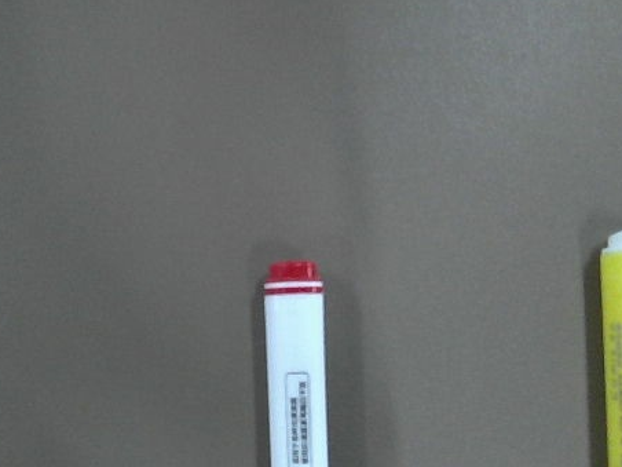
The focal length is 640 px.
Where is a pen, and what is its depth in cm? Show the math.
Pixel: (295, 287)
Edge pixels: (272, 453), (327, 452)
Apparent size = sqrt((327 - 272)**2 + (453 - 452)**2) = 55 px
Actual size ~ 1.5 cm
Depth = focal length * actual size / apparent size = 640 * 1.5 / 55 = 17.5 cm
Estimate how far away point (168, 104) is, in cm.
18.2
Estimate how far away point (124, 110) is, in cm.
18.2
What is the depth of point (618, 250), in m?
0.175
